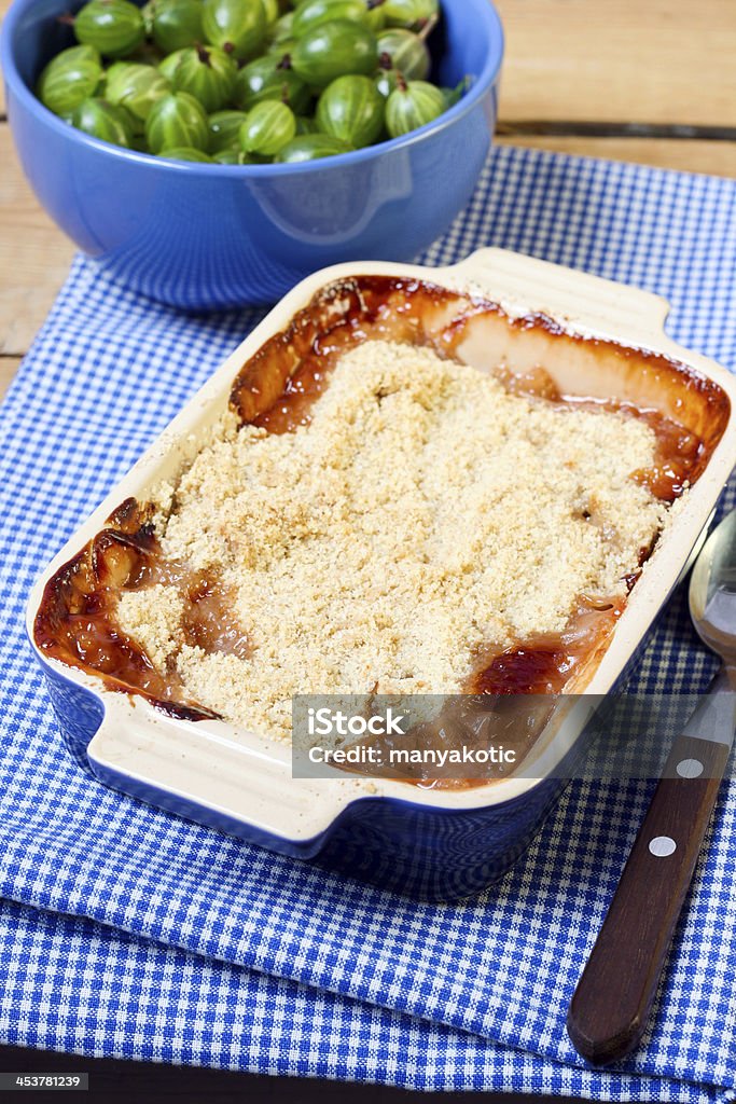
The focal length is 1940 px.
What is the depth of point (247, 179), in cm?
52.8
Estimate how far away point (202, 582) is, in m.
0.474
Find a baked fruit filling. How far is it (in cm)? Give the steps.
Location: (377, 525)
Endpoints: (36, 631), (725, 415)
Size in pixels = √((725 − 36)² + (631 − 415)²) = 722 px
True size ≈ 18.0 cm
Distance from the camera = focal length × true size / size in pixels = 1940 × 18.0 / 722 = 48.4 cm
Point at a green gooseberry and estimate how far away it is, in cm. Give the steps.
Location: (334, 52)
Endpoints: (291, 64), (376, 42)
Size in pixels = √((376 − 291)² + (64 − 42)²) = 88 px
True size ≈ 2.5 cm
Distance from the camera = focal length × true size / size in pixels = 1940 × 2.5 / 88 = 55.1 cm
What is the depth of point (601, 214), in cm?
63.2
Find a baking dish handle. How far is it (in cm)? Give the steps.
Location: (561, 293)
Endpoints: (443, 270), (663, 320)
Size in pixels = √((663 − 443)² + (320 − 270)²) = 226 px
True size ≈ 6.1 cm
Distance from the camera = focal length × true size / size in pixels = 1940 × 6.1 / 226 = 52.4 cm
